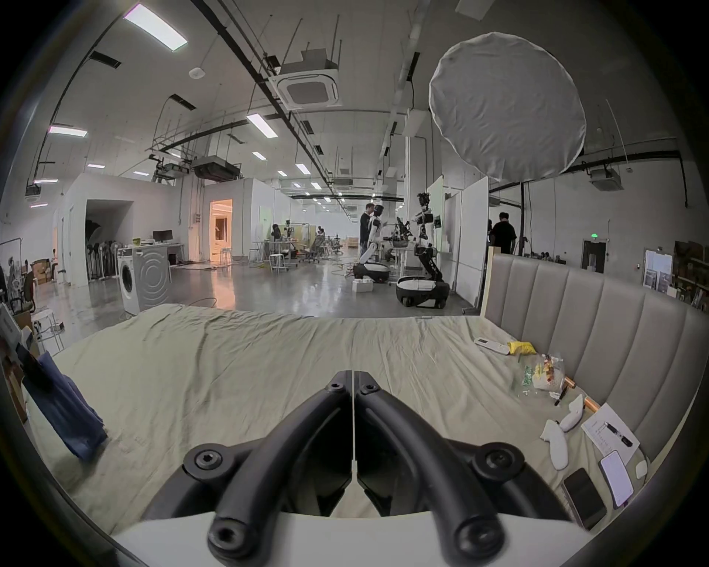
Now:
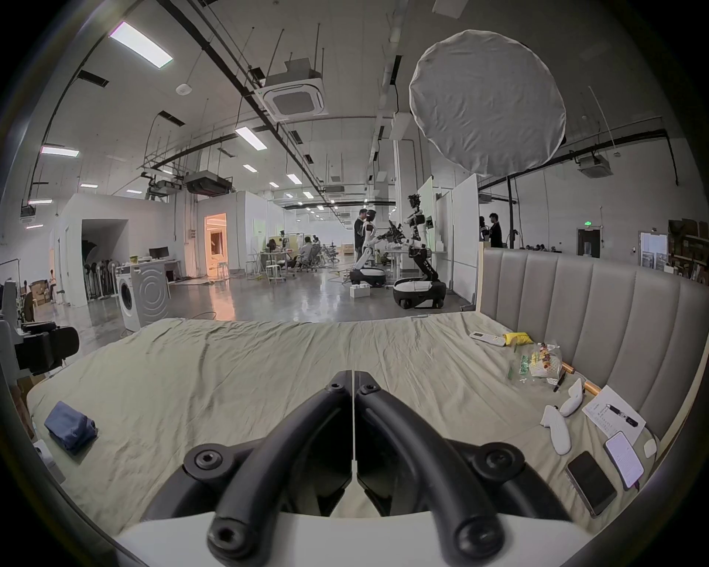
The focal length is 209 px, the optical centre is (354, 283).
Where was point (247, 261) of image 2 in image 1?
[251, 249]
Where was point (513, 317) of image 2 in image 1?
[518, 326]
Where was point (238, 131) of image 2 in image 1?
[250, 117]
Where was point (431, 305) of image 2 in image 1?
[433, 305]
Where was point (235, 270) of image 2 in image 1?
[238, 257]
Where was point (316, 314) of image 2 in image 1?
[317, 306]
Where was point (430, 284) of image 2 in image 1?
[434, 283]
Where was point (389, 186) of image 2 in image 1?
[398, 182]
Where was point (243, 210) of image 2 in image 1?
[250, 198]
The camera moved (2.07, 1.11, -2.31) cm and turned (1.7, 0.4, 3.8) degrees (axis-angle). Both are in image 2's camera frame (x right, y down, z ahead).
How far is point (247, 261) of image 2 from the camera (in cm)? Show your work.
Match in image 1: (251, 249)
Lens distortion: too large to triangulate
Estimated depth ~ 647.3 cm
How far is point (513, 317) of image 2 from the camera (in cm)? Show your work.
Match in image 1: (518, 326)
Lens distortion: too large to triangulate
Estimated depth ~ 72.7 cm
